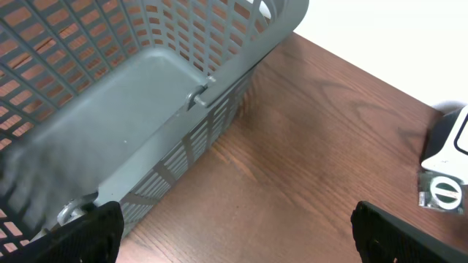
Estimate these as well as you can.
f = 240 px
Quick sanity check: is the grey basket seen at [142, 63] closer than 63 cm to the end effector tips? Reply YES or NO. YES
